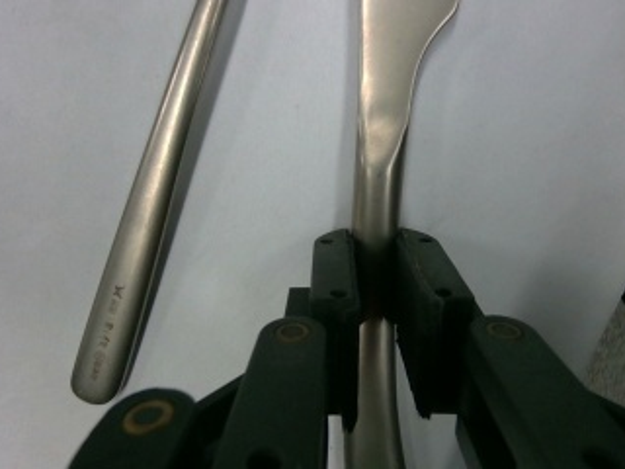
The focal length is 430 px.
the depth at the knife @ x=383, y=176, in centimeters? 9.6
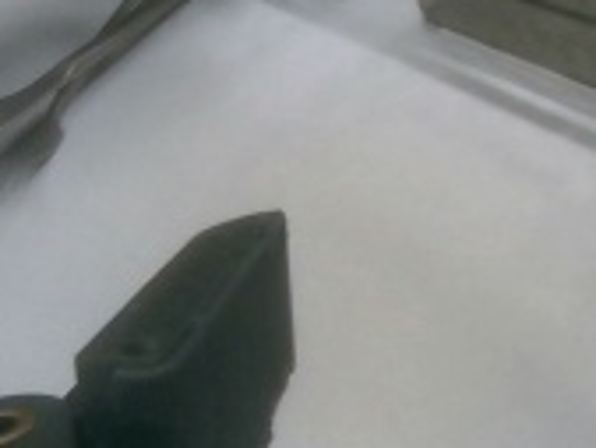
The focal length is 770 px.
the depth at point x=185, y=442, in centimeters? 7.1
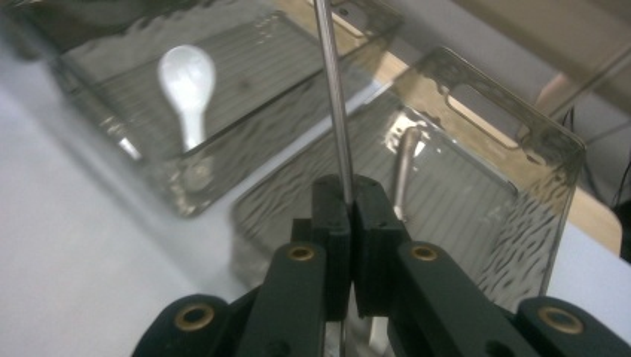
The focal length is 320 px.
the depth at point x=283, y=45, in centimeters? 35.8
